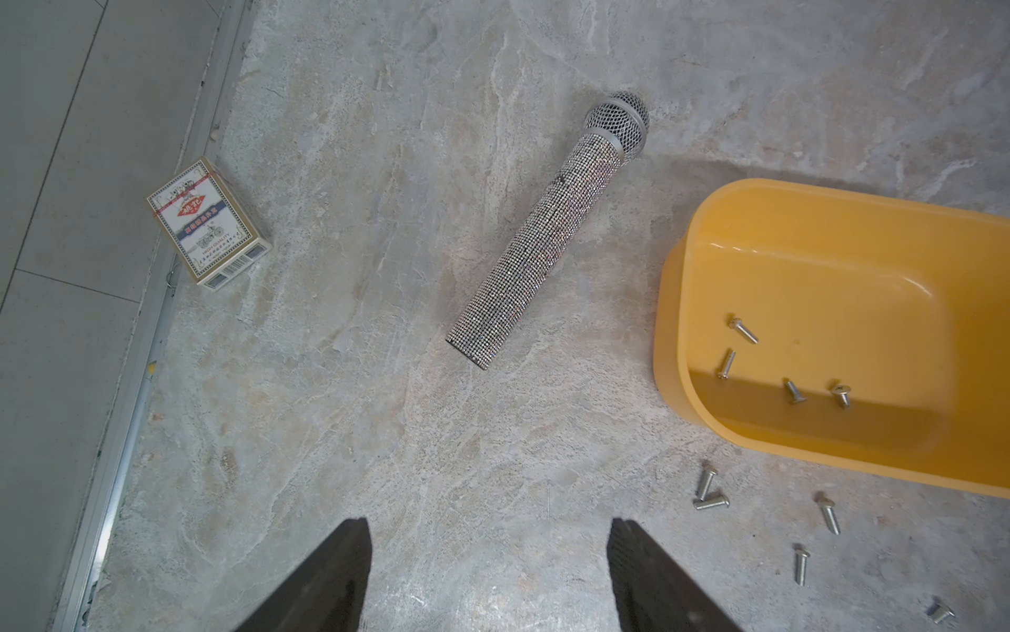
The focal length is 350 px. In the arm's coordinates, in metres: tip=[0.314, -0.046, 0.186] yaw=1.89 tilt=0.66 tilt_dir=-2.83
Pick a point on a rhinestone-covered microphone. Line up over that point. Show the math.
Rhinestone-covered microphone: pixel (542, 236)
Where the gripper would land: (490, 449)
Error right in the image ~ 0.036 m
Error up in the image ~ 0.142 m
Image right, in the arm's axes = (cos(yaw), sin(yaw)) = (cos(1.89), sin(1.89)) = (-0.314, 0.949)
Image up, in the arm's axes = (-sin(yaw), cos(yaw)) = (-0.949, -0.314)
Move = error right * image right + error up * image up = 0.036 * (-0.314, 0.949) + 0.142 * (-0.949, -0.314) = (-0.146, -0.010) m
Target = tip + move = (0.314, -0.046) + (-0.146, -0.010) = (0.168, -0.056) m
Length of the move = sqrt((-0.146)**2 + (-0.010)**2) = 0.146 m
Lined up before the move (within 0.02 m)? 0.146 >= 0.02, so no
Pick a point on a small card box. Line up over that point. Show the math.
Small card box: pixel (209, 222)
Where the gripper would land: (490, 449)
Error right in the image ~ -0.224 m
Error up in the image ~ 0.165 m
Image right, in the arm's axes = (cos(yaw), sin(yaw)) = (cos(1.89), sin(1.89)) = (-0.314, 0.949)
Image up, in the arm's axes = (-sin(yaw), cos(yaw)) = (-0.949, -0.314)
Move = error right * image right + error up * image up = -0.224 * (-0.314, 0.949) + 0.165 * (-0.949, -0.314) = (-0.086, -0.264) m
Target = tip + move = (0.314, -0.046) + (-0.086, -0.264) = (0.228, -0.310) m
Length of the move = sqrt((-0.086)**2 + (-0.264)**2) = 0.278 m
Lined up before the move (within 0.02 m)? 0.278 >= 0.02, so no
